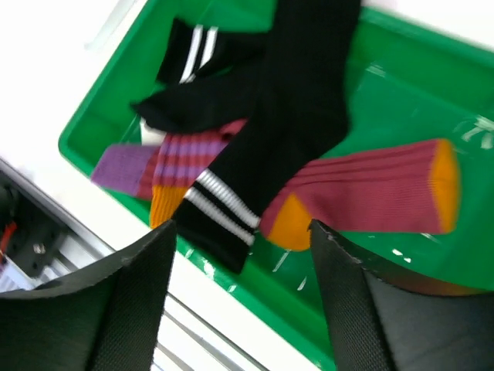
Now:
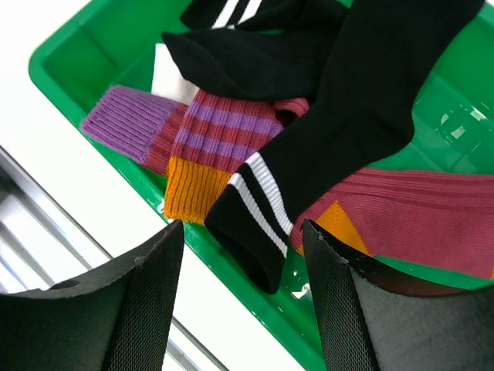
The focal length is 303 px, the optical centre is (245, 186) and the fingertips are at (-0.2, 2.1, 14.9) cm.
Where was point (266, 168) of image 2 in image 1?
[217, 178]
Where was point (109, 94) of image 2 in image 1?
[105, 153]
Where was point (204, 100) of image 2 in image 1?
[170, 140]
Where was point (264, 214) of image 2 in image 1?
[222, 215]
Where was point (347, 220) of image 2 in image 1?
[304, 207]
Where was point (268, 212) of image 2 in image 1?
[227, 212]
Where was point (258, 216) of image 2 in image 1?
[216, 217]
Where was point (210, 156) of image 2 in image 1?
[181, 180]
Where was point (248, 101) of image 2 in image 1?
[200, 133]
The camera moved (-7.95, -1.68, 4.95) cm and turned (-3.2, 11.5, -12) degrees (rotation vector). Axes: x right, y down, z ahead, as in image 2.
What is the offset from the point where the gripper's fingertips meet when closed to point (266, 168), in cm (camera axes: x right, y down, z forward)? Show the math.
Match in image 1: (217, 178)
Lens distortion: small
Corrected for the turn = (217, 178) rotated by (3.2, -11.5, 12) degrees = (158, 148)
Shift in x = 158 − 266 = -108 px
Pixels from centre = 158 − 245 = -87 px
Depth = (focal length × move right − pixels from centre × move ahead) / shift = (303 × (-7.95) − (-87) × 4.95) / (-108) = (-2408.85 − (-430.65)) / (-108) = -1978.2 / (-108) = 18.3 cm
Right of the camera = (x − centre x) × depth / focal length = (266 − 245) × 18.3 / 303 = 1.3 cm
Down from the camera = (y − centre y) × depth / focal length = (168 − 186) × 18.3 / 303 = -1.1 cm
From the fingertips = (right, down, depth) − fingertips = (1.3, -1.1, 18.3) − (-0.2, 2.1, 14.9) = (1.5, -3.2, 3.4) cm
Between the fingers? no
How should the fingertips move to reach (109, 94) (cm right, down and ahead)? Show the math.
Match in image 1: (105, 153)
Lens distortion: small
Corrected for the turn = (105, 153) rotated by (3.2, -11.5, 12) degrees = (35, 91)
Shift in x = 35 − 109 = -74 px
Pixels from centre = 35 − 245 = -210 px
Depth = (focal length × move right − pixels from centre × move ahead) / shift = (303 × (-7.95) − (-210) × 4.95) / (-74) = (-2408.85 − (-1039.5)) / (-74) = -1369.35 / (-74) = 18.5 cm
Right of the camera = (x − centre x) × depth / focal length = (109 − 245) × 18.5 / 303 = -8.3 cm
Down from the camera = (y − centre y) × depth / focal length = (94 − 186) × 18.5 / 303 = -5.6 cm
From the fingertips = (right, down, depth) − fingertips = (-8.3, -5.6, 18.5) − (-0.2, 2.1, 14.9) = (-8.1, -7.7, 3.6) cm
Between the fingers? no
